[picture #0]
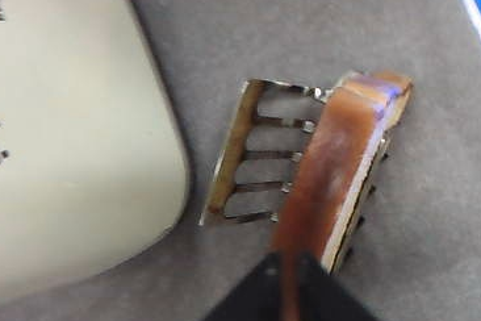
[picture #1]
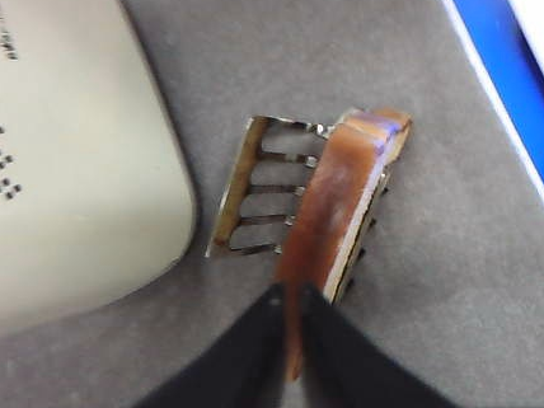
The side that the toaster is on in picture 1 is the left.
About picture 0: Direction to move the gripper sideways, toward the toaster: left.
